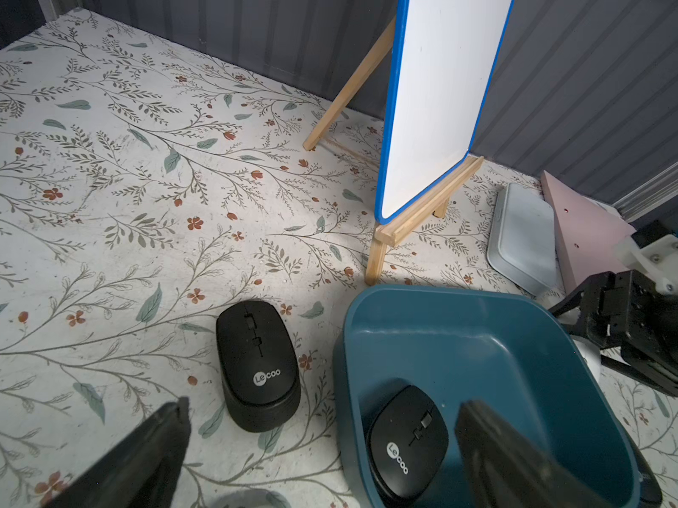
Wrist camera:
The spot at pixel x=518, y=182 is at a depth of 60.2 centimetres.
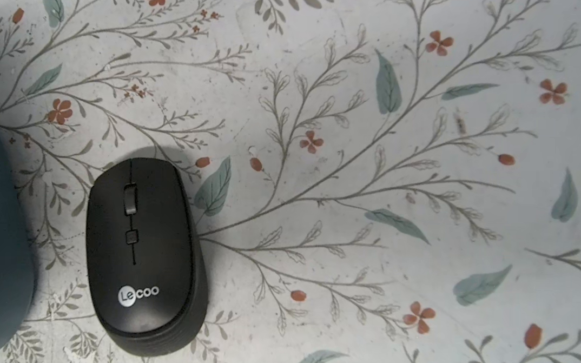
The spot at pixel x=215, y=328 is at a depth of 19.6 centimetres.
